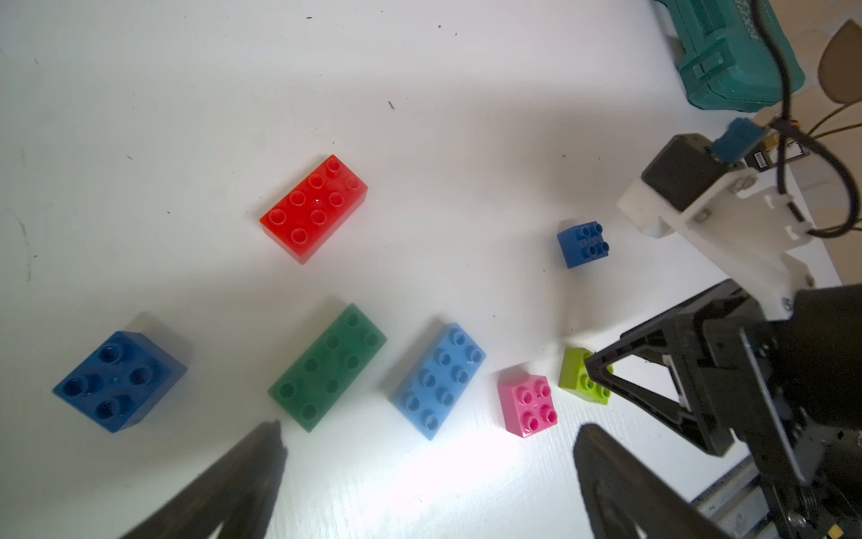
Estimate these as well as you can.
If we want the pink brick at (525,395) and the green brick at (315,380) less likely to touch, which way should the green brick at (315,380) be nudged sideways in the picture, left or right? left
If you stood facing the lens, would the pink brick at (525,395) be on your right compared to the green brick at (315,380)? no
